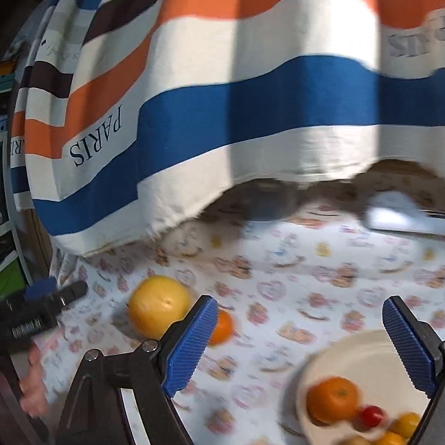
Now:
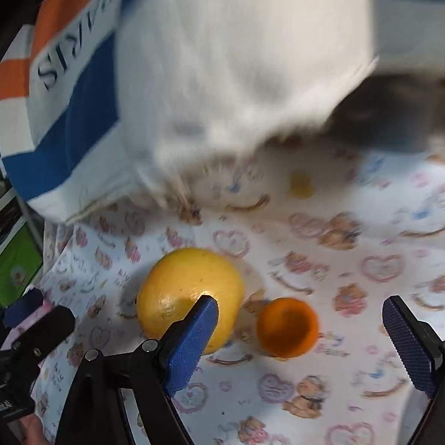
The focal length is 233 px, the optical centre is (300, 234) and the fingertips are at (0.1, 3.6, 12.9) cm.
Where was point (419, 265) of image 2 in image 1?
[294, 287]
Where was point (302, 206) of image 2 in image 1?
[218, 253]
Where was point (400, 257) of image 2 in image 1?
[279, 282]
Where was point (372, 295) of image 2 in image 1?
[270, 310]
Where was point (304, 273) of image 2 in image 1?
[228, 295]
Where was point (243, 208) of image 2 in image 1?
[190, 255]
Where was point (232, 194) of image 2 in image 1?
[184, 247]
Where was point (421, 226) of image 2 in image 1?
[282, 260]
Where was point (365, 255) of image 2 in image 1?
[258, 281]
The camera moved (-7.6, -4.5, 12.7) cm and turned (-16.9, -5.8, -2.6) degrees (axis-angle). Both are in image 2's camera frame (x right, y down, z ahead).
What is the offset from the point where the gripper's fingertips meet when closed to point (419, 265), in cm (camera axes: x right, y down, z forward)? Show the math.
In image 1: (294, 287)
Lens distortion: too large to triangulate
Depth by eye ~ 17.0 cm
Right of the camera ~ 9.6 cm
Down from the camera ~ 2.6 cm
From the fingertips = (right, down, depth) - fingertips = (9.6, 2.6, 17.0) - (0.1, 3.6, 12.9) = (9.5, -1.0, 4.1) cm
Between the fingers? no
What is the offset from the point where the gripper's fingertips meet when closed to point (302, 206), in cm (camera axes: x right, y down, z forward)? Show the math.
In image 1: (218, 253)
Lens distortion: too large to triangulate
Depth by eye ~ 15.9 cm
Right of the camera = (x - centre x) * depth / focal length = (302 - 300) * 15.9 / 233 = 0.1 cm
Down from the camera = (y - centre y) * depth / focal length = (206 - 234) * 15.9 / 233 = -1.9 cm
From the fingertips = (right, down, depth) - fingertips = (0.1, -1.9, 15.9) - (0.1, 3.6, 12.9) = (0.0, -5.5, 3.0) cm
Between the fingers? no
